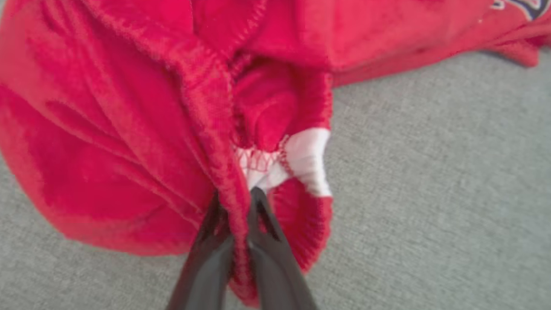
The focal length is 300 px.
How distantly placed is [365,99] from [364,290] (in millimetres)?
81

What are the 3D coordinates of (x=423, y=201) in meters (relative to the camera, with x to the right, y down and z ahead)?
(0.063, 0.020, 0.131)

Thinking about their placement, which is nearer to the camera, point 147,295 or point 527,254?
point 147,295

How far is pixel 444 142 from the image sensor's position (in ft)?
0.460

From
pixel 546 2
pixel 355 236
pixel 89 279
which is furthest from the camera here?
pixel 546 2

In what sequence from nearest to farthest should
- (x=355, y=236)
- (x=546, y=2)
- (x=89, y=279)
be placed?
(x=89, y=279)
(x=355, y=236)
(x=546, y=2)

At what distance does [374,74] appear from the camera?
0.137m

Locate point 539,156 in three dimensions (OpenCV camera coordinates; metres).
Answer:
(0.129, 0.001, 0.151)

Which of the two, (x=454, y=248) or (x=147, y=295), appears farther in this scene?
(x=454, y=248)

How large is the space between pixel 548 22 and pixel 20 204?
242 mm

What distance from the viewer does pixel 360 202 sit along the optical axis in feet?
0.410

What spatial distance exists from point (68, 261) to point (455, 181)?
0.163m

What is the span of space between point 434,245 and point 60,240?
14.9cm

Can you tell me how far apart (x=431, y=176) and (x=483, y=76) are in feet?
0.205

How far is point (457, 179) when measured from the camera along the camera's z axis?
137 millimetres

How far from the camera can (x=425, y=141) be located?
0.138 metres

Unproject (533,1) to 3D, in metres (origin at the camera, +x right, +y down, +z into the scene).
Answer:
(0.115, -0.068, 0.140)

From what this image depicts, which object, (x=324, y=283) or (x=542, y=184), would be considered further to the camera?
(x=542, y=184)

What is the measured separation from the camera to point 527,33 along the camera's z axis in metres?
0.146

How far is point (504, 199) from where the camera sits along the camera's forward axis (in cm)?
14.0

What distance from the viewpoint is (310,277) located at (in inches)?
4.47

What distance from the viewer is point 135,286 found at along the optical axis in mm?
101

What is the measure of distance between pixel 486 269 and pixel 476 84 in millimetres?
86
